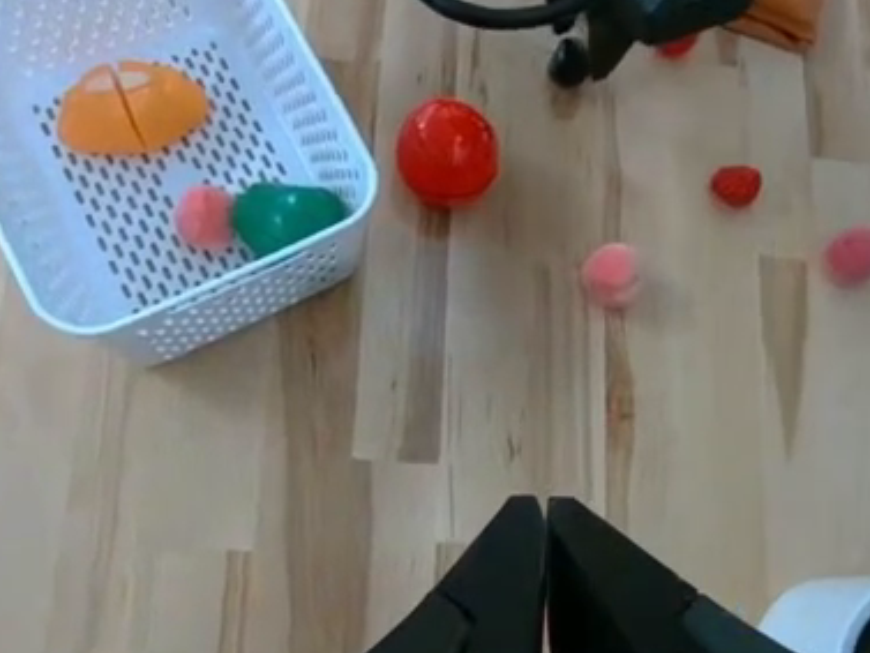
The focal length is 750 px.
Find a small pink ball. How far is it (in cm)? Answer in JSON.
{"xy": [208, 213], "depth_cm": 36.8}
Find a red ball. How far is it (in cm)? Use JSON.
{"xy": [446, 151], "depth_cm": 38.3}
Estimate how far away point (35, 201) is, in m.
0.36
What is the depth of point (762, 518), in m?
0.41
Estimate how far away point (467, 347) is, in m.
0.40
